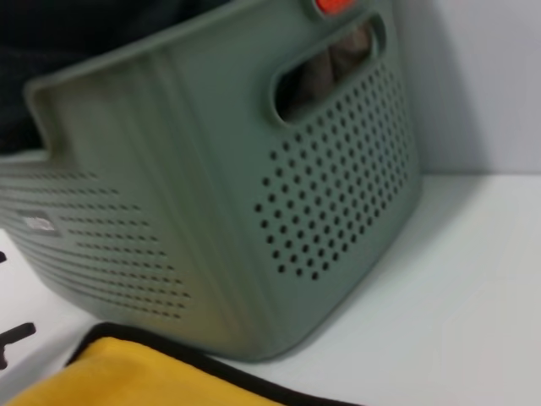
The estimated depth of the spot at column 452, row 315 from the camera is 29.4 centimeters.
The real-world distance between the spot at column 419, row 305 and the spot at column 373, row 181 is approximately 8.7 centimeters.
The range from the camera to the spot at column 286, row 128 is 27.2 centimeters.
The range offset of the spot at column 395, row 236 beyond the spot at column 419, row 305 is 6.9 centimeters.
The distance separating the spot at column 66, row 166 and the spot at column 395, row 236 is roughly 22.9 centimeters.
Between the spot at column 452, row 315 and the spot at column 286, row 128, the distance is 14.3 centimeters.
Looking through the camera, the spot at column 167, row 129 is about 23.4 centimeters away.
